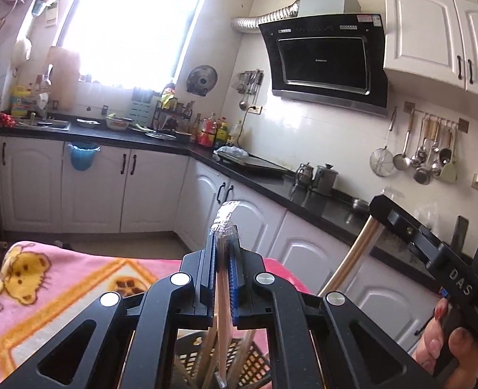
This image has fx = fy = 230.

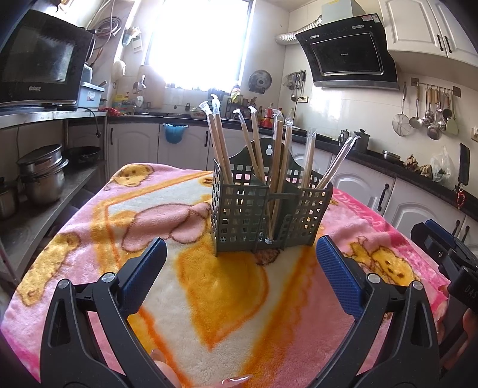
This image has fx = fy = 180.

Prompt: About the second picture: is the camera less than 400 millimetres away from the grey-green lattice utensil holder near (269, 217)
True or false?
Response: true

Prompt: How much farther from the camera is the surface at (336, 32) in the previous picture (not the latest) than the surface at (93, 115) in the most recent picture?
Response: 204 millimetres

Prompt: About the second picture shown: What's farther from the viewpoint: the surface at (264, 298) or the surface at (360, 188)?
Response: the surface at (360, 188)

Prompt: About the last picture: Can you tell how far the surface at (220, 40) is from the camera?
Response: 1634 millimetres

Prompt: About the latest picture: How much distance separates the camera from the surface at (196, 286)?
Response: 188 millimetres

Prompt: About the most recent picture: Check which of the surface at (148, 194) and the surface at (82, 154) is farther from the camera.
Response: the surface at (82, 154)

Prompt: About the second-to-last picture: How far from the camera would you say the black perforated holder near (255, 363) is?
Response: 257 millimetres

